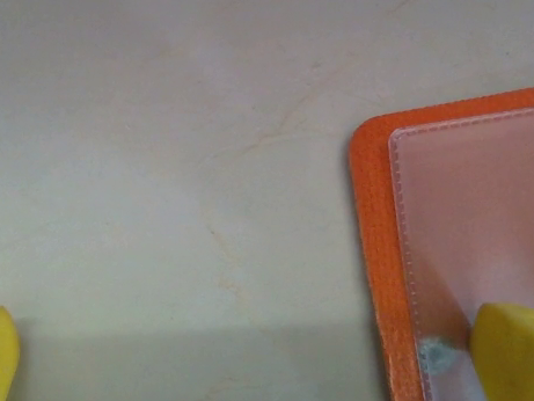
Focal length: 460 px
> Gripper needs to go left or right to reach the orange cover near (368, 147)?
That's right.
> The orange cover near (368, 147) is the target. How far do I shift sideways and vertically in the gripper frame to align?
You'd move 27 mm to the right and 32 mm up.
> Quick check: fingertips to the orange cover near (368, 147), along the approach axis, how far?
20 mm along the approach axis.
